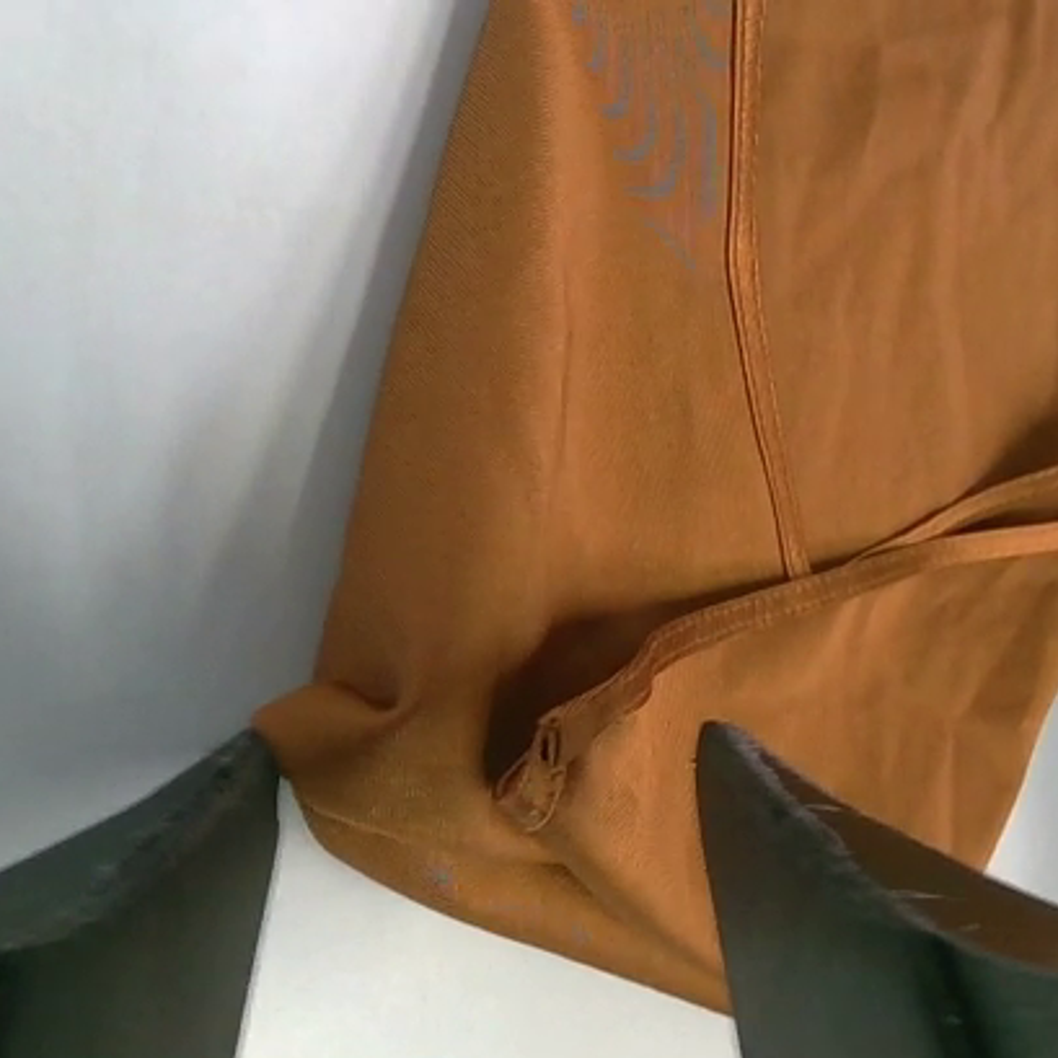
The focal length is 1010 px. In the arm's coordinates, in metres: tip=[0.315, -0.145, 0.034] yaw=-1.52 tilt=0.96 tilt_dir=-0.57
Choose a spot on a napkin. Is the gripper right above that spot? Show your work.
Napkin: at (694, 466)
Where the gripper would land: (403, 722)
Offset right in the image: about 0.077 m
Offset up in the image: about 0.039 m
Image right, in the arm's axes = (cos(yaw), sin(yaw)) = (cos(-1.52), sin(-1.52)) = (0.051, -0.999)
Image up, in the arm's axes = (-sin(yaw), cos(yaw)) = (0.999, 0.051)
Move = offset right * image right + offset up * image up = 0.077 * (0.051, -0.999) + 0.039 * (0.999, 0.051) = (0.043, -0.075) m
Goal = tip + move = (0.315, -0.145) + (0.043, -0.075) = (0.358, -0.220) m
Distance to move = sqrt(0.043^2 + (-0.075)^2) = 0.086 m
Lined up (within 0.02 m)? 0.086 >= 0.02, so no
